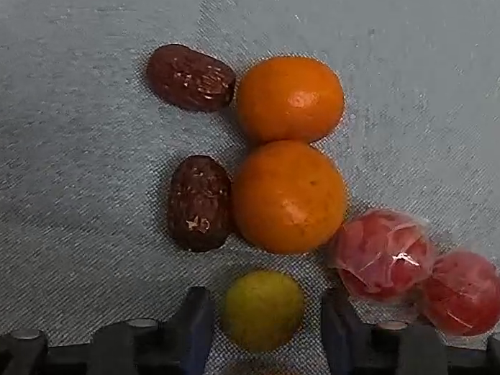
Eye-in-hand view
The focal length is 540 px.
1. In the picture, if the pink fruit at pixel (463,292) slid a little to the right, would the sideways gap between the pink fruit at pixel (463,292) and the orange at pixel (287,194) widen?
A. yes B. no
A.
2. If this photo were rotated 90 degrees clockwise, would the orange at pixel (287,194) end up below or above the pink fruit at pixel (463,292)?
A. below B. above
B.
